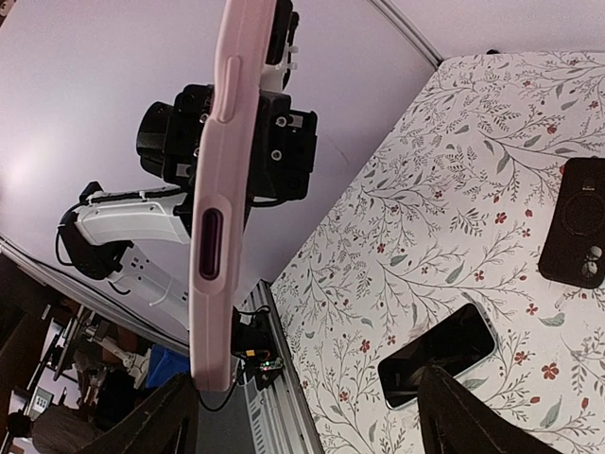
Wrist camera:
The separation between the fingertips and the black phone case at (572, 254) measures 0.299 meters.
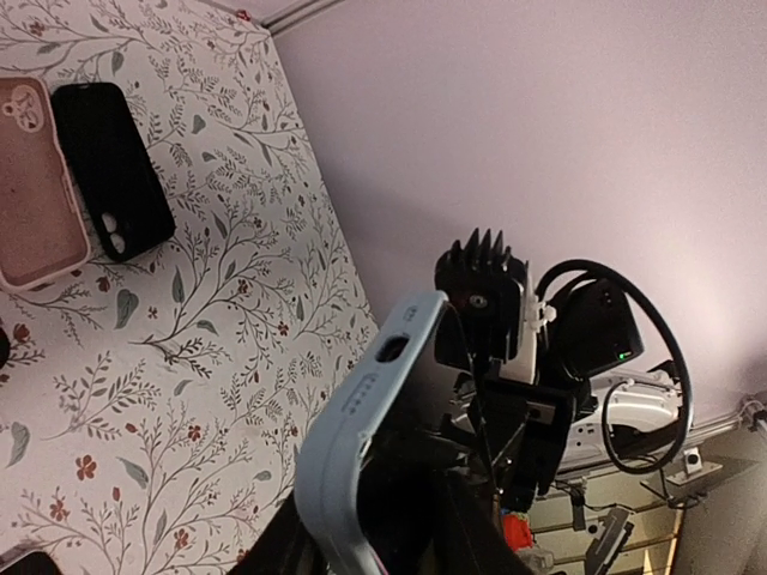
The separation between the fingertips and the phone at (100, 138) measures 0.324 meters.
